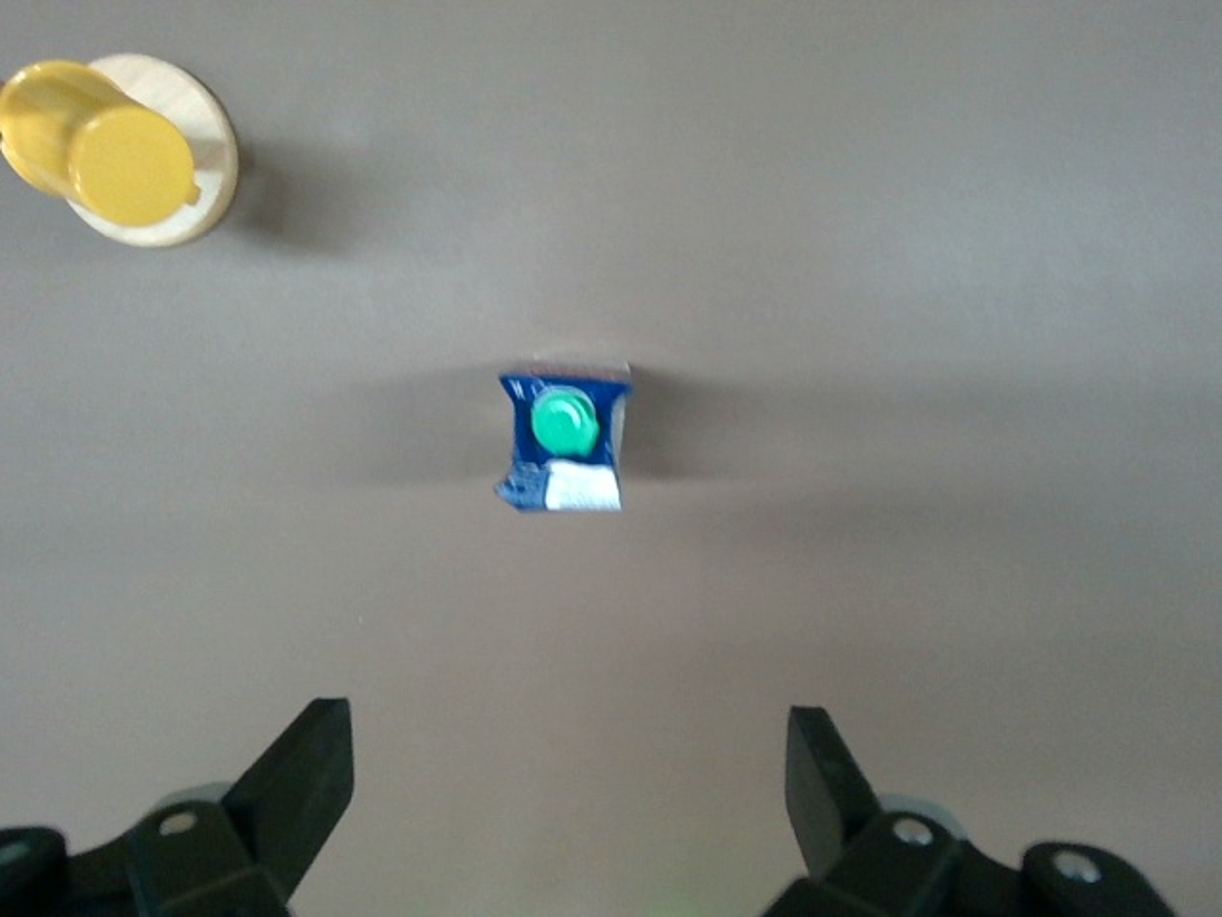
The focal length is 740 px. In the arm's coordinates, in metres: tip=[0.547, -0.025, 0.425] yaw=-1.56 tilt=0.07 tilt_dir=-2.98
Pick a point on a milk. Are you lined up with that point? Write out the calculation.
Milk: pixel (564, 440)
Going straight down, the gripper lands at: (598, 462)
Error right in the picture ≈ -0.014 m
Error up in the picture ≈ 0.043 m
Picture right, in the arm's axes = (cos(yaw), sin(yaw)) = (cos(-1.56), sin(-1.56)) = (0.011, -1.000)
Picture up, in the arm's axes = (-sin(yaw), cos(yaw)) = (1.000, 0.011)
Move = error right × picture right + error up × picture up = -0.014 × (0.011, -1.000) + 0.043 × (1.000, 0.011) = (0.043, 0.014) m
Goal = tip + move = (0.547, -0.025) + (0.043, 0.014) = (0.590, -0.011) m
Length of the move = √(0.043² + 0.014²) = 0.045 m
Lined up (within 0.02 m)? 0.045 ≥ 0.02, so no
